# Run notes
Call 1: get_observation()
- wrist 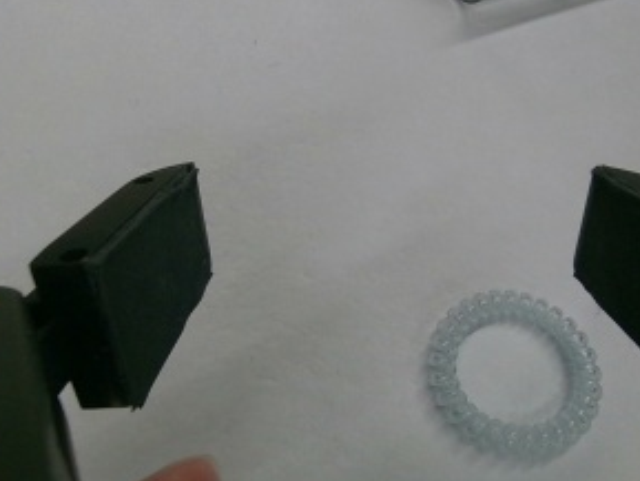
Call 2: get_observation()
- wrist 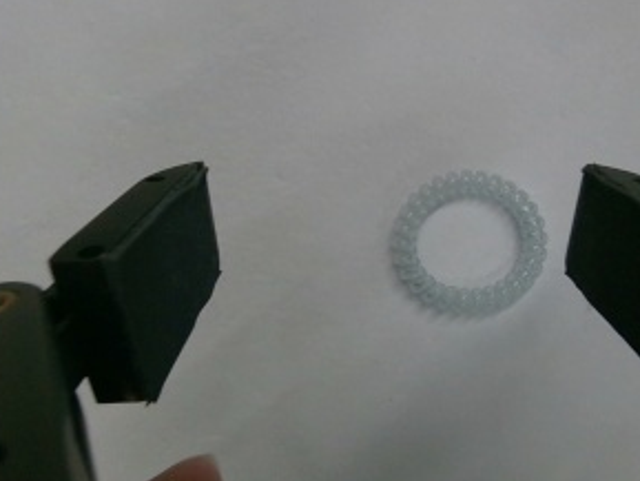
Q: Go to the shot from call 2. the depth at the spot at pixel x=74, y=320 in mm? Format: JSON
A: {"estimate_mm": 75}
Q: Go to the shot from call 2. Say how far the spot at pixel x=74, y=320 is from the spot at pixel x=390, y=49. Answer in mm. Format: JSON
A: {"estimate_mm": 150}
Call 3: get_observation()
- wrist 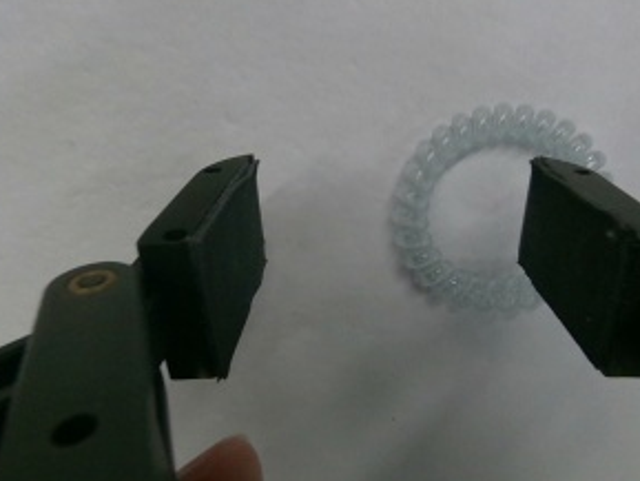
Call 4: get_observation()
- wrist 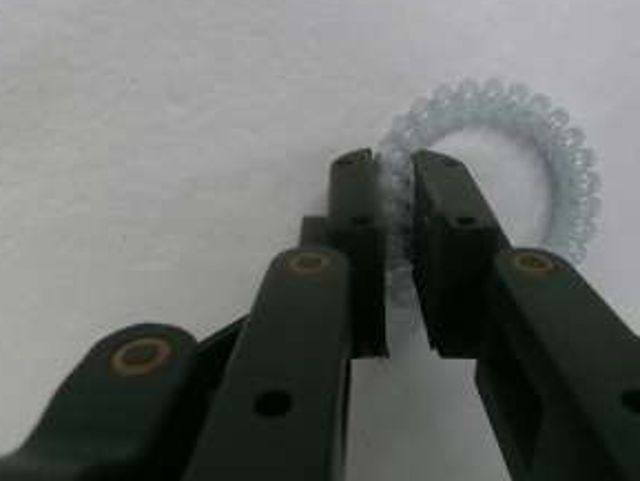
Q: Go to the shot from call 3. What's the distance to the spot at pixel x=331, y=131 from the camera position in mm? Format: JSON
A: {"estimate_mm": 120}
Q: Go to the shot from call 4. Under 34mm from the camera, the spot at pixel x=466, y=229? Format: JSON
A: {"estimate": false}
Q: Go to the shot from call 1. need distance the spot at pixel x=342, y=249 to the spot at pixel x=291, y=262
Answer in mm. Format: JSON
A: {"estimate_mm": 18}
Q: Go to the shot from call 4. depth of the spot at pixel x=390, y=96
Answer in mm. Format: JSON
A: {"estimate_mm": 105}
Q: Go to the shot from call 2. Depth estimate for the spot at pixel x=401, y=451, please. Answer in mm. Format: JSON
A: {"estimate_mm": 159}
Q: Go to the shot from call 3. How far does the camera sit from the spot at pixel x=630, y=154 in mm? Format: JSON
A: {"estimate_mm": 116}
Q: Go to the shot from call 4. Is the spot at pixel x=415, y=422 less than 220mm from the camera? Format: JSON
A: {"estimate": true}
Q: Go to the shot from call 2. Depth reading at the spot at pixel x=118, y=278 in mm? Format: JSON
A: {"estimate_mm": 73}
